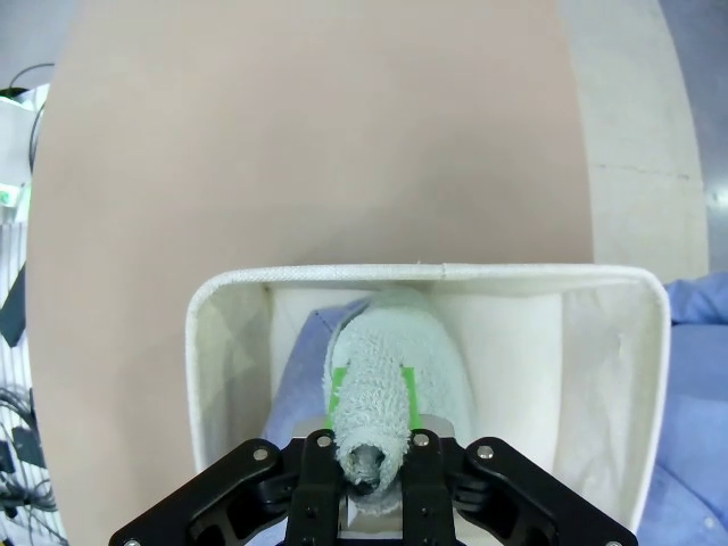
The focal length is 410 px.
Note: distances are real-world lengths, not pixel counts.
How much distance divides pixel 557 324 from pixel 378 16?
1.106 ft

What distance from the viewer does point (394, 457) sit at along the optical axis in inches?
3.80

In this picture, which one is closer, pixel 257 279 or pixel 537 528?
pixel 537 528

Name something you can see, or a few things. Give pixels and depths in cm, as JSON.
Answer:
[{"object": "teal cone", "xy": [382, 375], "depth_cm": 12.5}]

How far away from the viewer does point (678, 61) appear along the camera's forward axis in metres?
1.208

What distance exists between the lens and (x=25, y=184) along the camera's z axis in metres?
0.481

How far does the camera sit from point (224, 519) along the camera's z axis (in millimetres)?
85

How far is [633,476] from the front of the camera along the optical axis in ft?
0.722

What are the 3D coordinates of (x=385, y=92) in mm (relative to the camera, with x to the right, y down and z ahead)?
(18, -171, 346)

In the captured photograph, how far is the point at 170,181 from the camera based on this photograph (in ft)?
1.154

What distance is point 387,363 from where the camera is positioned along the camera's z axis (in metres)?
0.132

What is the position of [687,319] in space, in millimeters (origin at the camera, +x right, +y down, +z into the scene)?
(399, 46, 397)

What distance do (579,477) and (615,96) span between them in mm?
1454

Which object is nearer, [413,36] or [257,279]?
[257,279]

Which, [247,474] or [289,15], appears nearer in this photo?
[247,474]

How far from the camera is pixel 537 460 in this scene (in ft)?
1.098

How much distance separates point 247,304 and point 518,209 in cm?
23.9

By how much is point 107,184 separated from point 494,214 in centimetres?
37.6
